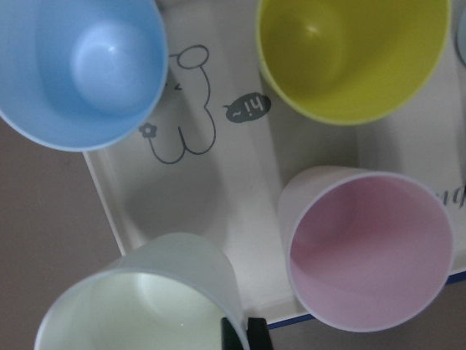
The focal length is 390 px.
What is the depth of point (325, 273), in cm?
22.8
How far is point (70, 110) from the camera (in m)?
0.201
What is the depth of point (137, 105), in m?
0.233
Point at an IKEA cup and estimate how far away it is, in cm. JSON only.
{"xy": [367, 234], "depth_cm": 23.8}
